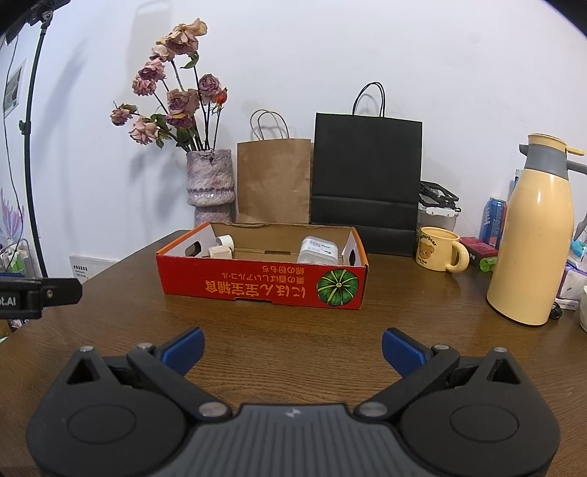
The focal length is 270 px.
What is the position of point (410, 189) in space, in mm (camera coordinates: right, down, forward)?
(265, -174, 571)

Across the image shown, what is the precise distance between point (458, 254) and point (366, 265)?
12.15 inches

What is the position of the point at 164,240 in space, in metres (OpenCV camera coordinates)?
(-0.373, -0.072, 0.717)

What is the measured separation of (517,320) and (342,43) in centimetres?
76.8

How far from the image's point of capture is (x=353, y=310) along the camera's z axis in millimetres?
398

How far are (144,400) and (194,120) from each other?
2.164 feet

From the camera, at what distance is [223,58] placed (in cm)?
61.8

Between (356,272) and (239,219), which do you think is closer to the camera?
(356,272)

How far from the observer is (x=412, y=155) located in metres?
0.543

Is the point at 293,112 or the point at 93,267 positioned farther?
the point at 93,267

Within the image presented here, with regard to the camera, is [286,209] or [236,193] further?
[236,193]

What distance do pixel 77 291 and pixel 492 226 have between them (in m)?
0.854

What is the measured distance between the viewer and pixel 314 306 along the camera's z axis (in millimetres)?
402

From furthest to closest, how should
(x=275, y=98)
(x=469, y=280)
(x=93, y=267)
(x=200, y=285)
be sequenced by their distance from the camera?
(x=93, y=267), (x=275, y=98), (x=469, y=280), (x=200, y=285)

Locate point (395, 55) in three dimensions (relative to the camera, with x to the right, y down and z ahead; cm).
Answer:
(27.2, -56.8, 53.7)

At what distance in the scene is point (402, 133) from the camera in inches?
21.01

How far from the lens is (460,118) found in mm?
568

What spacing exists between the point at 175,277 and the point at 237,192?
1.273 ft

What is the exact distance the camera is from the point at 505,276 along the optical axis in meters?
0.358

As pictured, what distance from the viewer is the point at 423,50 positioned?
51.0 cm

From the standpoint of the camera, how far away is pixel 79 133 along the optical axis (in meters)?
0.782

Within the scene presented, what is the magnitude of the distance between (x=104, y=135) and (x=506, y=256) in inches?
49.63

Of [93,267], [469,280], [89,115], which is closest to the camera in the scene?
[469,280]
